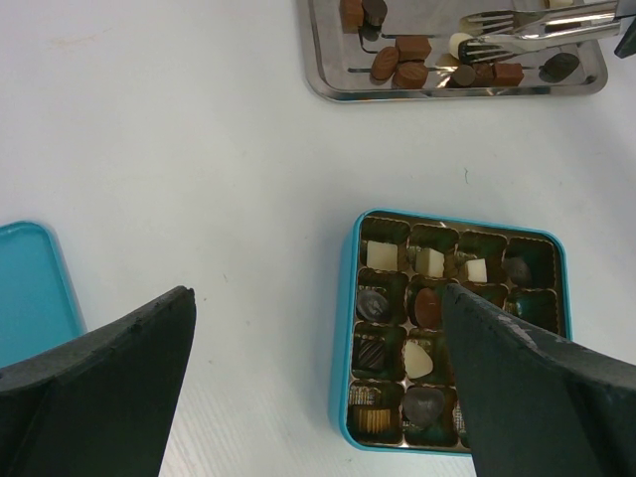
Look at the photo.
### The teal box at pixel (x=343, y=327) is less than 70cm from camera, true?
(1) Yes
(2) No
1

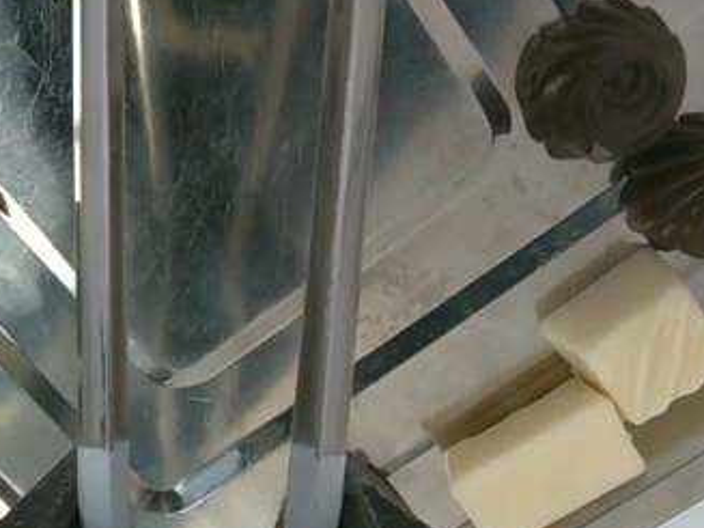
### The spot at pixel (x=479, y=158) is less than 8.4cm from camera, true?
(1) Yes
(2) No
2

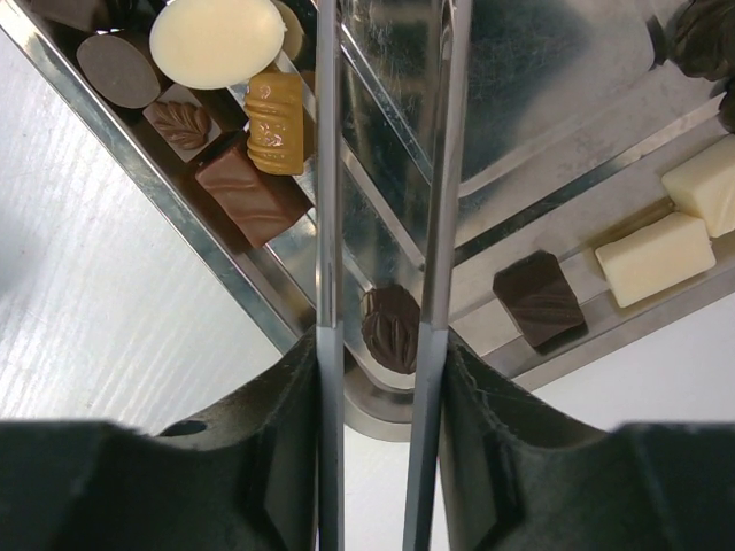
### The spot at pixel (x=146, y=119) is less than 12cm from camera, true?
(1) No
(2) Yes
1

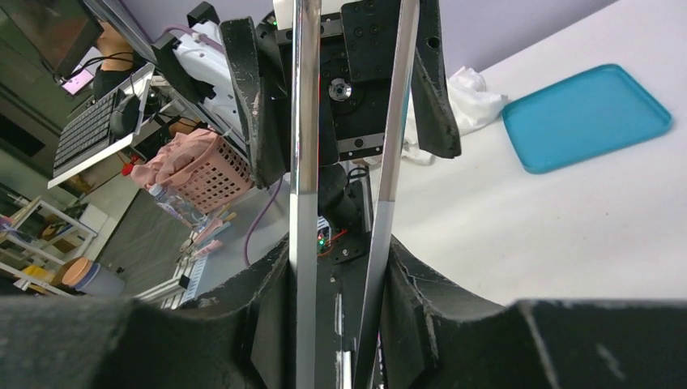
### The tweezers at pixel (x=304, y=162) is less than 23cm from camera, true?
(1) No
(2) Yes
2

